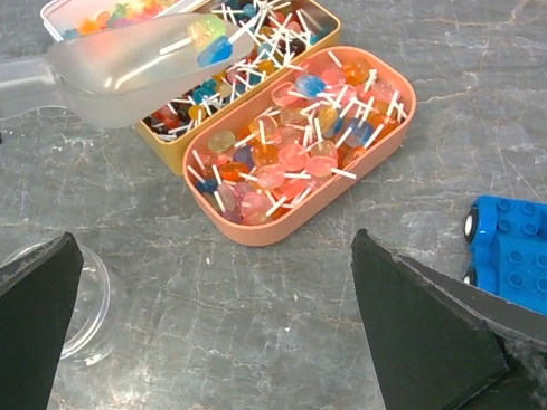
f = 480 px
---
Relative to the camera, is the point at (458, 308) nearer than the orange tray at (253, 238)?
yes
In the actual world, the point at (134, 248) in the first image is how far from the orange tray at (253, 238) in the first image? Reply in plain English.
That's roughly 4.1 inches.
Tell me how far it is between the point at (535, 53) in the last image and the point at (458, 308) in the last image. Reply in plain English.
Roughly 17.4 inches.
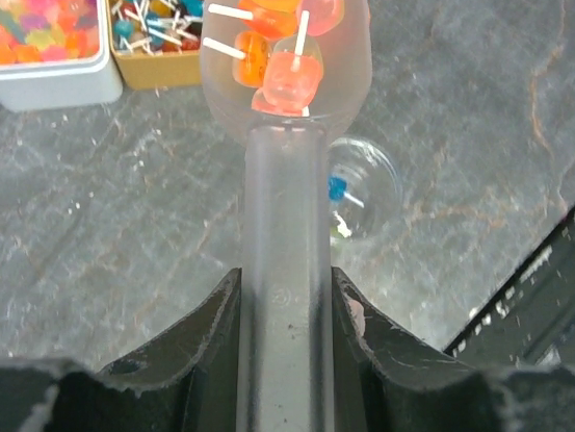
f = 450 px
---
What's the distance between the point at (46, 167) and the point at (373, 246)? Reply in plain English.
About 11.1 inches apart.
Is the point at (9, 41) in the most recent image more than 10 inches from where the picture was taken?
yes
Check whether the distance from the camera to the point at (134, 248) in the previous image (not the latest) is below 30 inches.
yes
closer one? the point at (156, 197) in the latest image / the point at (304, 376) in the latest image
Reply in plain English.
the point at (304, 376) in the latest image
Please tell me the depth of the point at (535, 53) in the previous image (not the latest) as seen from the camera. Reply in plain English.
I'd say 17.9 inches.
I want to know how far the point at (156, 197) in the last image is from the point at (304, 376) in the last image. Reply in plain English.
Estimated: 11.5 inches.
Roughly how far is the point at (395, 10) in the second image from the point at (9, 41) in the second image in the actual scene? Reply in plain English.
~13.7 inches
